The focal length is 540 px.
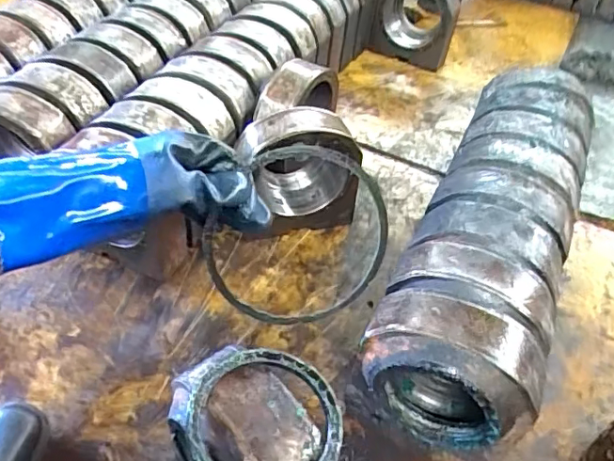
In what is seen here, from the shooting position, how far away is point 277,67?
44.07 inches

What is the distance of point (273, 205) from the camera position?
1071 millimetres

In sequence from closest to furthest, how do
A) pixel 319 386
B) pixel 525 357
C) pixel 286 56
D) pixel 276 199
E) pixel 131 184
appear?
pixel 131 184, pixel 319 386, pixel 525 357, pixel 276 199, pixel 286 56

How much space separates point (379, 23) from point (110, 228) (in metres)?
1.47

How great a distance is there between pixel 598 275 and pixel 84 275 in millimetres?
976

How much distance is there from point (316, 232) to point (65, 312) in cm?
48.3

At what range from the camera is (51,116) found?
0.92 meters

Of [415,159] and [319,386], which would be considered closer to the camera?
[319,386]

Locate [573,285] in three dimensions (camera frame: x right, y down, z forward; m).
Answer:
(0.504, 0.104, 1.044)

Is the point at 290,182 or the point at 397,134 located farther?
the point at 397,134

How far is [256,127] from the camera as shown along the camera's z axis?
0.99 m

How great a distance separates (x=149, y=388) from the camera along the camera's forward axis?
0.83 metres

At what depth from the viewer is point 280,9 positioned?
126.9 cm

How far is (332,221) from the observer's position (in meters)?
1.10

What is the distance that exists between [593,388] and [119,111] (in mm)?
901

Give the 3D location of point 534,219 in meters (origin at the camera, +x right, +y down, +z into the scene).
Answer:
(0.337, -0.016, 0.815)

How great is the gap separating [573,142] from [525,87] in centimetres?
17.3

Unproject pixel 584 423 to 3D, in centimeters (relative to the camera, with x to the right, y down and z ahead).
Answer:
(42.3, 29.5, 84.1)

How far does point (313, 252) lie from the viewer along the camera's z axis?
3.479 ft

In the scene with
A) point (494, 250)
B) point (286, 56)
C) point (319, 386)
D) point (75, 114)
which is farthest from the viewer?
point (286, 56)

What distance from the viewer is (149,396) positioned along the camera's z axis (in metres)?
0.82

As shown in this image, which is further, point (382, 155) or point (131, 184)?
point (382, 155)

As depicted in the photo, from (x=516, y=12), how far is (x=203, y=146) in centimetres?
181.7
